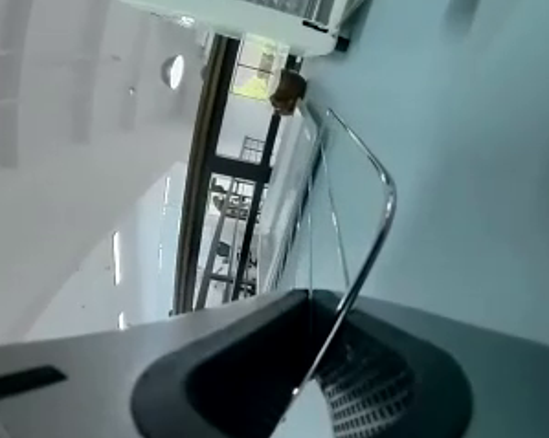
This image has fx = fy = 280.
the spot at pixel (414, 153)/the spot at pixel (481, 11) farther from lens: the spot at pixel (414, 153)
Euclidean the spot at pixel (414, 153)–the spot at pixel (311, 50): 8 in
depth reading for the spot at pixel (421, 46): 5 in
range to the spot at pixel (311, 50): 11 in
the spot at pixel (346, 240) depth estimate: 8 in
